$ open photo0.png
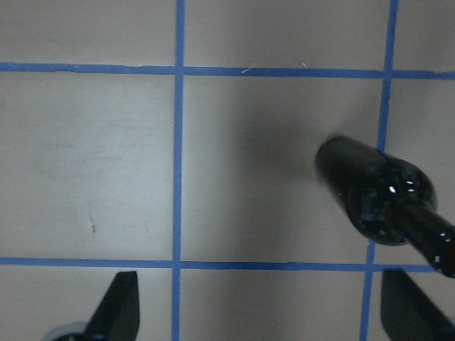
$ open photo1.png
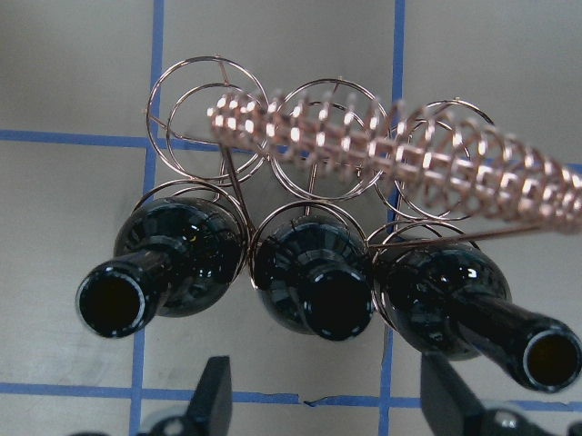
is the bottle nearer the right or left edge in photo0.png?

Right.

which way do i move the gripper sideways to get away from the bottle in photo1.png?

Right.

